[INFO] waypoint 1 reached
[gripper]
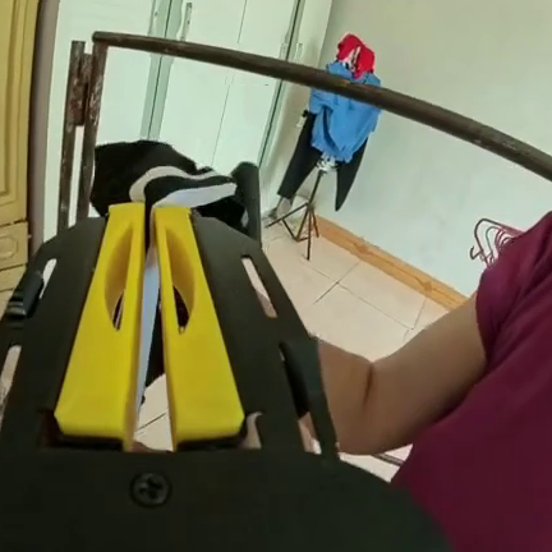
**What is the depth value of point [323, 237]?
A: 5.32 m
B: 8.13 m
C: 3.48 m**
C

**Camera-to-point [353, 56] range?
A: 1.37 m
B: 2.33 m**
B

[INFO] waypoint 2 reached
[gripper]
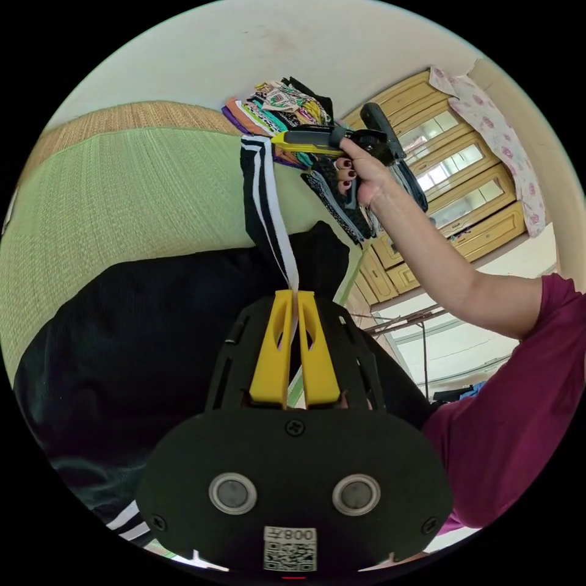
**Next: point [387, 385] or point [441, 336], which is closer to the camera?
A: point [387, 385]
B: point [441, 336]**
A

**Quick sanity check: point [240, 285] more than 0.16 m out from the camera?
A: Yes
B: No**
A

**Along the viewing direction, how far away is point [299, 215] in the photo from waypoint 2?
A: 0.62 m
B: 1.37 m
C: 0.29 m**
A

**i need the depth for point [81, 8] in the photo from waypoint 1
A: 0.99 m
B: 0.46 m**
A

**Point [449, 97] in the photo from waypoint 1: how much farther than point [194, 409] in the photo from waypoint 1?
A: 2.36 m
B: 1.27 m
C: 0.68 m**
A

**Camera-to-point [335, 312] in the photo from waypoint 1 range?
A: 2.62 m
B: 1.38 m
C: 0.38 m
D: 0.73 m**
A

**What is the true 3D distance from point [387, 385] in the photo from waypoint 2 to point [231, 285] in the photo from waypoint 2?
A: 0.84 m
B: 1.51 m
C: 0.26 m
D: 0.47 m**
D

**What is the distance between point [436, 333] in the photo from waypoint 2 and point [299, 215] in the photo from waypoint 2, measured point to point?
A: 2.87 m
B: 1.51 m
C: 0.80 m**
A

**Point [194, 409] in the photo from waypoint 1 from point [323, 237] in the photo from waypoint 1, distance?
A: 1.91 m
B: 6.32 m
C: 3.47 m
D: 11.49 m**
C

